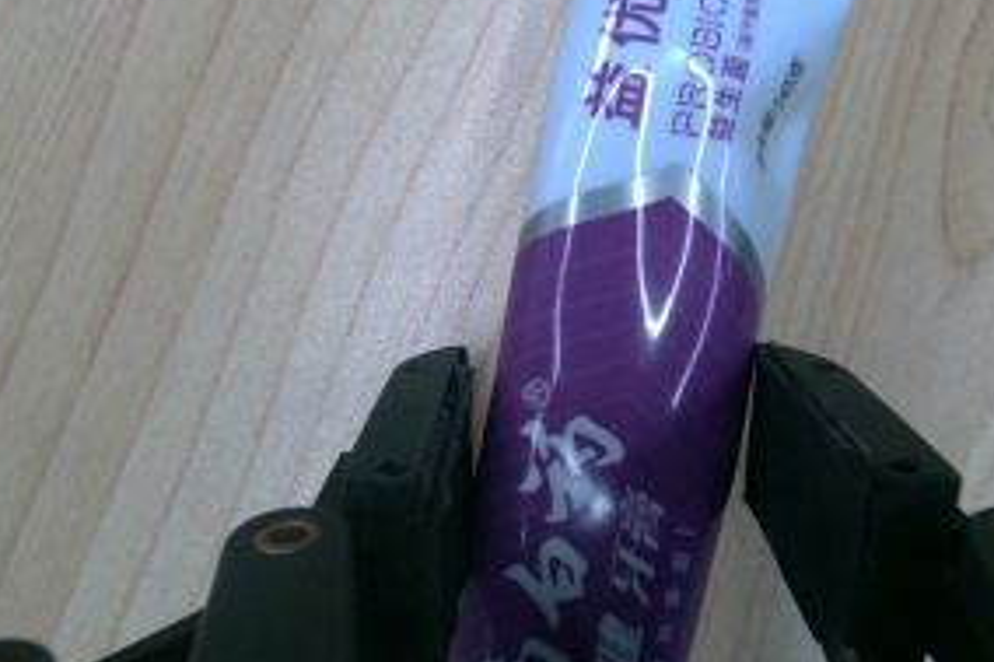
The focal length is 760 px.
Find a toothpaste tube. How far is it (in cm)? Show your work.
Position in the image: (705, 22)
Edges: (504, 329), (745, 388)
Span in the image = √((745 − 504)² + (388 − 329)²) = 248 px
Physical span ≈ 2.8 cm
Depth = focal length × physical span / span in the image = 760 × 2.8 / 248 = 8.6 cm
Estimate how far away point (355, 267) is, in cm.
11.4
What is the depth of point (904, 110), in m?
0.115
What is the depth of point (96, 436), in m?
0.113
